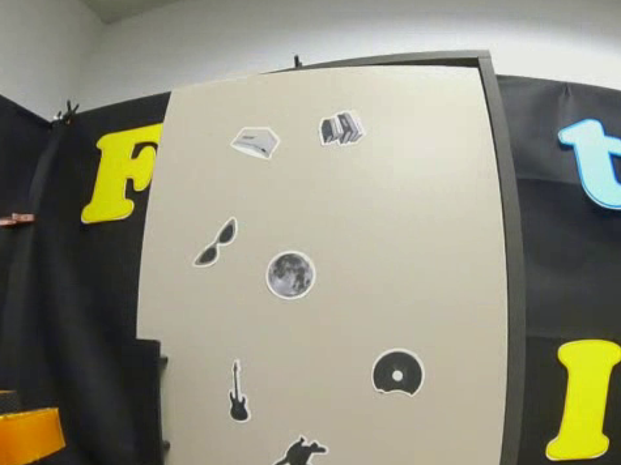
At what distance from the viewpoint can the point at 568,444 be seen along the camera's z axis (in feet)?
2.101

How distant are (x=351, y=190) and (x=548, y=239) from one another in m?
0.601

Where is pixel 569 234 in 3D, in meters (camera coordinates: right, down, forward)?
(0.549, -0.018, 0.779)

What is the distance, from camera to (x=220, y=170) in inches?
17.67

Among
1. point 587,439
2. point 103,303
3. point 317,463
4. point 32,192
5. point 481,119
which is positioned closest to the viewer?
point 317,463

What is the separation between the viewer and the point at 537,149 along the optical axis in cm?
85.3

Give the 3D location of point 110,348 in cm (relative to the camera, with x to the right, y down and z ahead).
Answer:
(-50.7, 30.7, 92.9)

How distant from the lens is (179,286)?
414 mm

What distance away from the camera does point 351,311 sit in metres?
0.360

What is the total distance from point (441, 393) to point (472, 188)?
0.700 feet

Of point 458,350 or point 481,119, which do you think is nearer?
point 458,350

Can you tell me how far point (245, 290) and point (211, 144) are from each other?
0.656ft

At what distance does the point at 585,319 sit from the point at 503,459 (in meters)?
0.590

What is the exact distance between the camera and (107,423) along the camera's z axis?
0.867m

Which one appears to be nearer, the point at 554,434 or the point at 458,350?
the point at 458,350

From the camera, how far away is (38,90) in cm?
134.7

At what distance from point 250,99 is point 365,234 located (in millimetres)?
236

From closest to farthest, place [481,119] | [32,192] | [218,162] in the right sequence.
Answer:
[481,119] → [218,162] → [32,192]

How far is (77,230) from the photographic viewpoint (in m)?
1.055

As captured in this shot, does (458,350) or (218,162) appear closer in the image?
(458,350)

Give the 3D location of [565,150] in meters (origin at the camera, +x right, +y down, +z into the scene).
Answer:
(0.583, -0.244, 0.840)

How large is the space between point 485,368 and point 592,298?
0.603 meters

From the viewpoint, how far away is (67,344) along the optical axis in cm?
95.4
